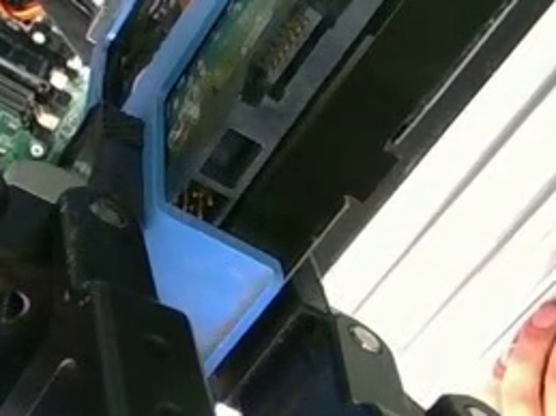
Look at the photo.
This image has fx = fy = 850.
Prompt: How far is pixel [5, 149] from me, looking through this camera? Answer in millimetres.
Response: Around 410 millimetres

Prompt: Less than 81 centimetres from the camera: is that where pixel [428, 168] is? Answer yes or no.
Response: Yes

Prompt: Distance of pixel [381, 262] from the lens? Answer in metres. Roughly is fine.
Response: Around 0.49 metres

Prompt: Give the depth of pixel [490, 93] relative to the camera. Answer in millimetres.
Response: Around 444 millimetres

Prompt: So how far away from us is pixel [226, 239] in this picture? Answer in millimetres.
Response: Around 128 millimetres

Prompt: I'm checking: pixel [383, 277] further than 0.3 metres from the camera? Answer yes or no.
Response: Yes

